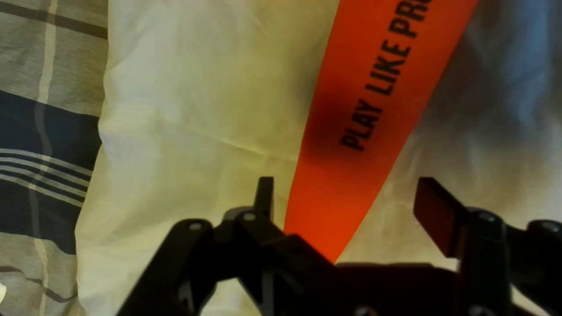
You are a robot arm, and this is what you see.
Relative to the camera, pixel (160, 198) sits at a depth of 0.287 meters.
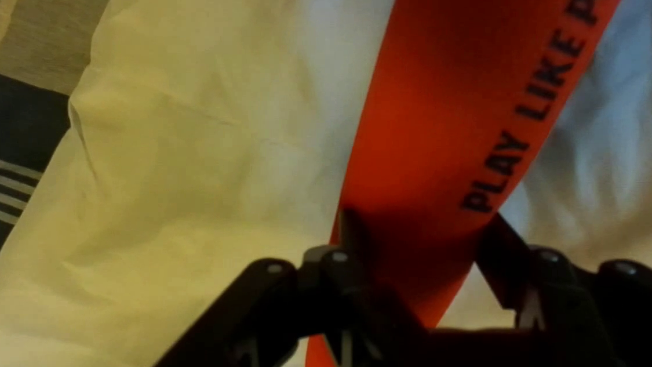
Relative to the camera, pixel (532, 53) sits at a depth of 0.112 meters.
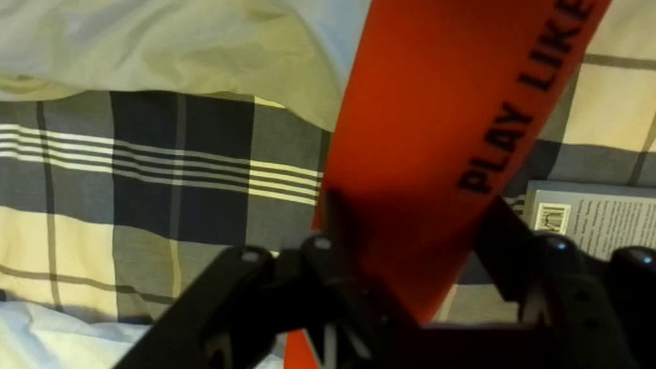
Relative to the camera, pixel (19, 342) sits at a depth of 0.578 meters.
